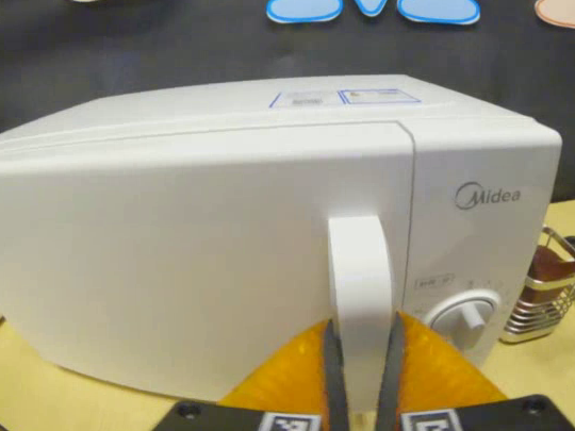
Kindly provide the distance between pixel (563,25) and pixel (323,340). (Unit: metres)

My estimate is 0.718 metres.

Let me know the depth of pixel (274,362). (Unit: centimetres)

The depth is 11.0 centimetres.

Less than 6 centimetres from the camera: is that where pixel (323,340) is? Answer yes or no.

no

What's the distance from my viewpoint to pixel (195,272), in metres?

About 0.156 metres.

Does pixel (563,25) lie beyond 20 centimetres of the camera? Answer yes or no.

yes

